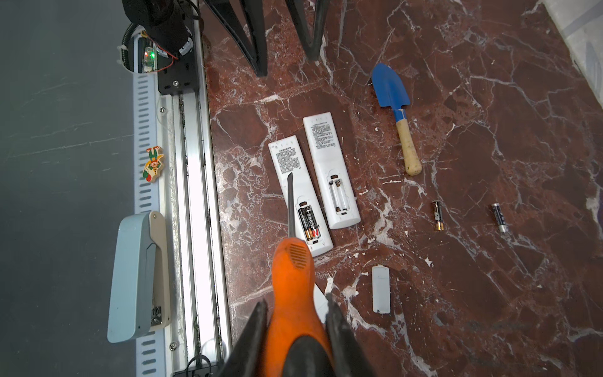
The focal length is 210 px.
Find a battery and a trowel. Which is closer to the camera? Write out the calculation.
Battery: at (503, 228), depth ≈ 33.1 cm
Trowel: at (388, 85), depth ≈ 38.6 cm
Compare the depths: 33.1 < 38.6
Answer: battery
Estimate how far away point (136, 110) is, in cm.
38.1
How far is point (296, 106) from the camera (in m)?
0.387
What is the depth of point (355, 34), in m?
0.423
